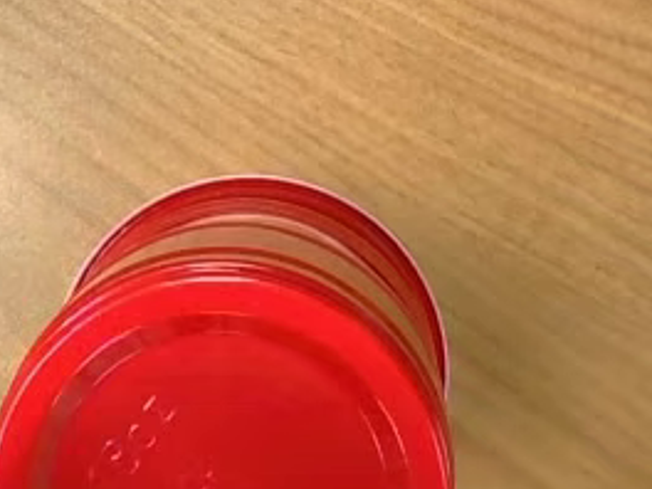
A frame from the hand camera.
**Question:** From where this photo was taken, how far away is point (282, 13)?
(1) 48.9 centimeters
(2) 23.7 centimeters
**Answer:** 2

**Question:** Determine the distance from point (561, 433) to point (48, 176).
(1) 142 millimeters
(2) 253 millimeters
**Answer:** 1

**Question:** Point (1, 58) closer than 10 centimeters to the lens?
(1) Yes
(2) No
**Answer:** 2

